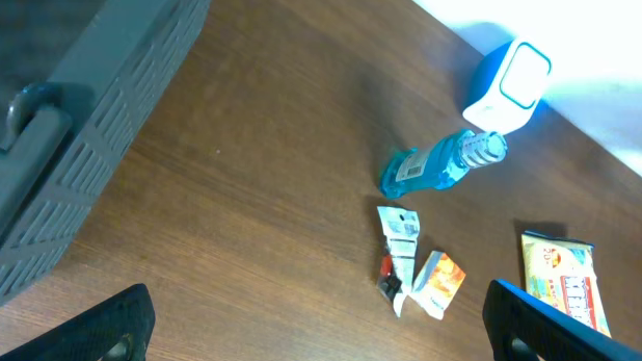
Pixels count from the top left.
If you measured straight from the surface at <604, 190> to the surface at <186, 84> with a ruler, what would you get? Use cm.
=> 78.1
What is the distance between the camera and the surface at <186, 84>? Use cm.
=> 39.3
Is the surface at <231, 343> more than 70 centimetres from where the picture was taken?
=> no
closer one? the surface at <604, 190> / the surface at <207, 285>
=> surface at <207, 285>
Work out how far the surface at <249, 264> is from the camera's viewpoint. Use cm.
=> 39.0
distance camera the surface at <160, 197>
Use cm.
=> 36.6
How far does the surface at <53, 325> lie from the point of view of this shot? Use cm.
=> 31.5
